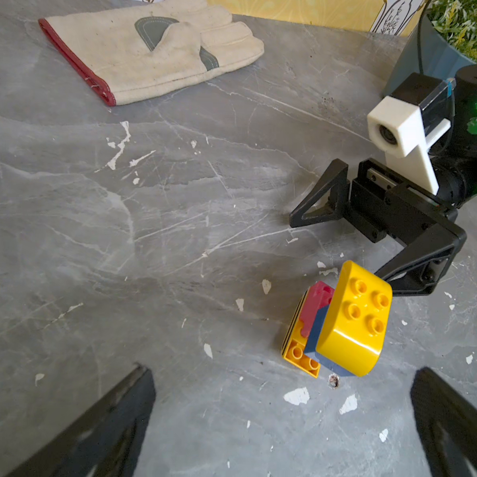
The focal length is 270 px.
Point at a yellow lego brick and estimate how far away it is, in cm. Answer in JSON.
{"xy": [352, 336], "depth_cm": 16.0}
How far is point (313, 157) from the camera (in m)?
0.356
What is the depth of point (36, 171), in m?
0.230
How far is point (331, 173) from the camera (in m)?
0.252
